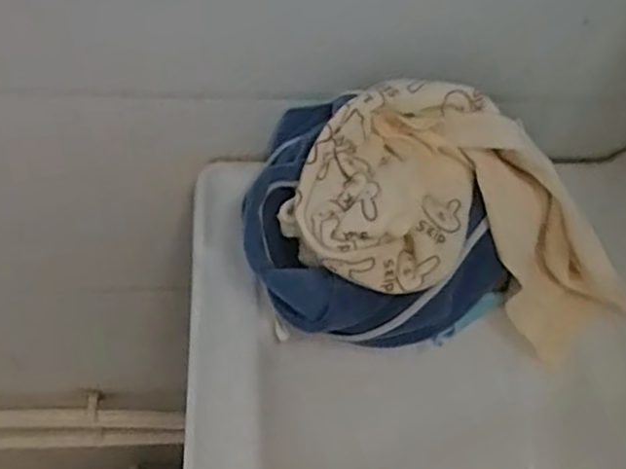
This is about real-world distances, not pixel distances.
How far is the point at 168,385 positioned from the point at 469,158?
1.953 feet

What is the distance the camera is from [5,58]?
0.572 meters

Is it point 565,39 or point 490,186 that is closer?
point 490,186

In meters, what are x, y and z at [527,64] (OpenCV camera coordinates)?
(0.200, -0.159, 0.647)

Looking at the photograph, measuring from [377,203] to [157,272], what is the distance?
390 mm

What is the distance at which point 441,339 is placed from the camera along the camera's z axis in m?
0.591

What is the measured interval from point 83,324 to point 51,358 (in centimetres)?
8.8

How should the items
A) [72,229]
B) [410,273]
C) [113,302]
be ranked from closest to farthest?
[410,273] → [72,229] → [113,302]

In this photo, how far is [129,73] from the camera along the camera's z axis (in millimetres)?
598

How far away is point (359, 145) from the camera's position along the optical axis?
533 mm

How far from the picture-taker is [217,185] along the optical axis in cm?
64.6

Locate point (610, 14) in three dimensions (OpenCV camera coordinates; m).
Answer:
(0.261, -0.193, 0.609)

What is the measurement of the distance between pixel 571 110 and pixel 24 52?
1.686 ft

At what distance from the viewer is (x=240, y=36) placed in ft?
1.936

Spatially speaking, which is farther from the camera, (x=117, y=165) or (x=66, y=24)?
(x=117, y=165)

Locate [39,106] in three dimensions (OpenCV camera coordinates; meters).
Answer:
(-0.250, -0.117, 0.615)

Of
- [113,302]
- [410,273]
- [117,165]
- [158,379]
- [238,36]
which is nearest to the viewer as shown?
[410,273]

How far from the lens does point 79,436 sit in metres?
0.990

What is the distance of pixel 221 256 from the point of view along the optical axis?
0.606m

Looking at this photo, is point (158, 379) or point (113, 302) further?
point (158, 379)

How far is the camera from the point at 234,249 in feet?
1.991

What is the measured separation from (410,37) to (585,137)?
8.86 inches

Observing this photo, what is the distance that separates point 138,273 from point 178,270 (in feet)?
0.157
